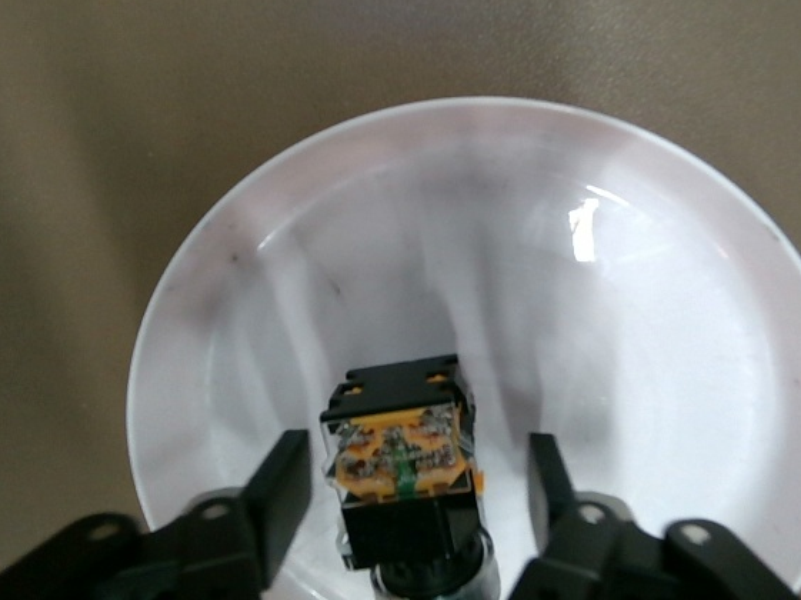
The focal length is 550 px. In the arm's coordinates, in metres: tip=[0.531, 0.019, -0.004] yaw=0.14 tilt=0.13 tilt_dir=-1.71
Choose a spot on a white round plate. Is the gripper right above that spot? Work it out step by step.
White round plate: pixel (624, 307)
Where the gripper would land: (422, 460)
Error right in the image ≈ 0.055 m
Error up in the image ≈ 0.050 m
Image right, in the arm's axes = (cos(yaw), sin(yaw)) = (cos(0.14), sin(0.14)) = (0.990, 0.140)
Image up, in the arm's axes = (-sin(yaw), cos(yaw)) = (-0.140, 0.990)
Move = error right · image right + error up · image up = 0.055 · (0.990, 0.140) + 0.050 · (-0.140, 0.990) = (0.047, 0.057) m
New position = tip + move = (0.531, 0.019) + (0.047, 0.057) = (0.578, 0.076) m
Distance to move = √(0.047² + 0.057²) = 0.074 m
Lined up (within 0.02 m)? 0.074 ≥ 0.02, so no
